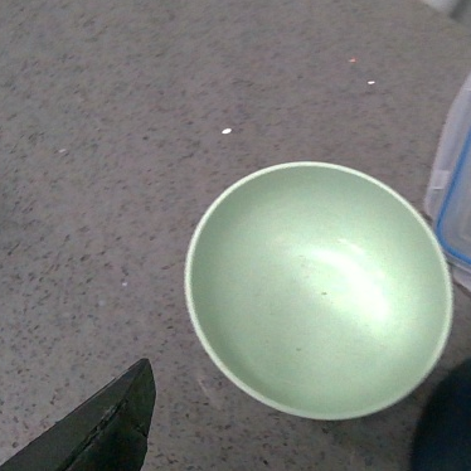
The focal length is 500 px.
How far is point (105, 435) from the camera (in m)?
0.081
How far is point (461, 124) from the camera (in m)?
0.387
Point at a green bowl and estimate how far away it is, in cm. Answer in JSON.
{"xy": [317, 282], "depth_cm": 30.7}
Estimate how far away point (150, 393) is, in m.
0.101
